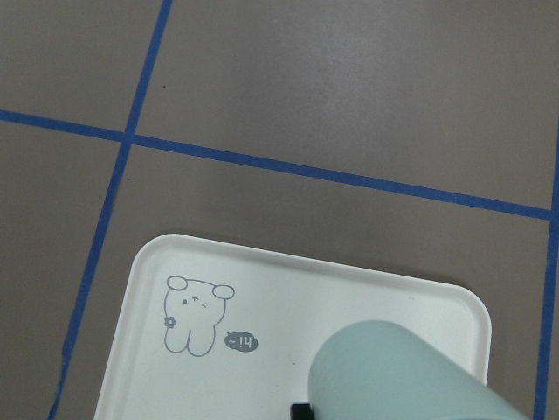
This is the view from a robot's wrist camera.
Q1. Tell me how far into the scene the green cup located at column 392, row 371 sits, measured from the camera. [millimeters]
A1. 118

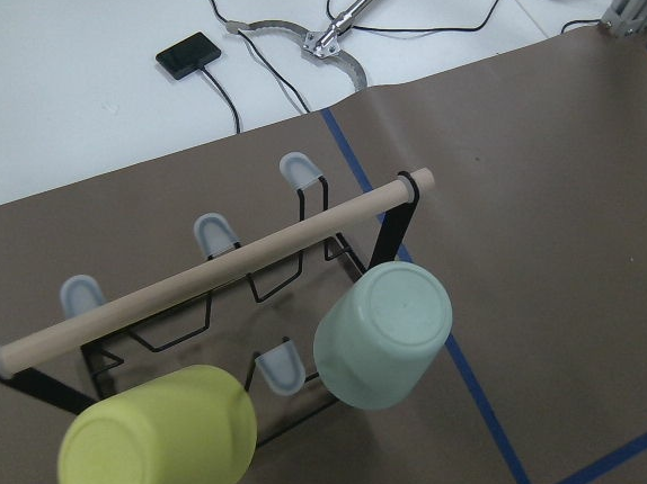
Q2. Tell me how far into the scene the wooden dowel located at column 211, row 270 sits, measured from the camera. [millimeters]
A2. 266

